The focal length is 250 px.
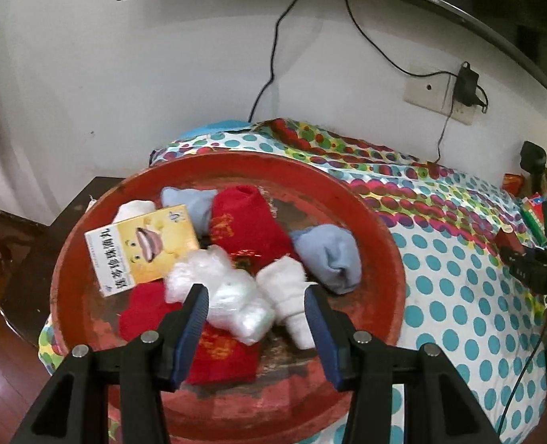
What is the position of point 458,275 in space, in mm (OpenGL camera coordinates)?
(228, -64, -232)

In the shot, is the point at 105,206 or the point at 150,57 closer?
the point at 105,206

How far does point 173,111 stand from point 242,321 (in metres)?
0.475

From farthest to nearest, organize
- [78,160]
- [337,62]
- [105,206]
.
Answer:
[78,160], [337,62], [105,206]

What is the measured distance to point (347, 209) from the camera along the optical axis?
27.4 centimetres

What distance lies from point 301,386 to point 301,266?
0.095 meters

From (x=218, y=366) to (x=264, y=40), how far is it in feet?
1.508

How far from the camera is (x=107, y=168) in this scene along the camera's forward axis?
574 millimetres

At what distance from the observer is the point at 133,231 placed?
15.9 cm

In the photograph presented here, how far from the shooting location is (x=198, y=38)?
34.3 centimetres

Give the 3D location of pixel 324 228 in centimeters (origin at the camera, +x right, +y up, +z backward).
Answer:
(4.6, -0.6, -21.6)

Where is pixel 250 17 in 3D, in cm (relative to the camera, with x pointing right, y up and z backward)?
(-3.2, 35.4, -31.2)

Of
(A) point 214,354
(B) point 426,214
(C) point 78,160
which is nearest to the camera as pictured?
(A) point 214,354

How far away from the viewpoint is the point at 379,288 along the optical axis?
20.8 cm

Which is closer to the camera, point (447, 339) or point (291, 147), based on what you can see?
point (447, 339)

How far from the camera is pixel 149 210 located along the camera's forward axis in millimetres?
220

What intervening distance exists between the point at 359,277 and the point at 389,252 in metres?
0.037

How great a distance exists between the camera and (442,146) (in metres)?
0.412

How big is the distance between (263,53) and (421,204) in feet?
1.195

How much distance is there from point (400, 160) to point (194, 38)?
0.458 metres

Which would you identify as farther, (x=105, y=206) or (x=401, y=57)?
(x=401, y=57)

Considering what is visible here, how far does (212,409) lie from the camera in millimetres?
131

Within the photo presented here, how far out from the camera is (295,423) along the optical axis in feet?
0.359
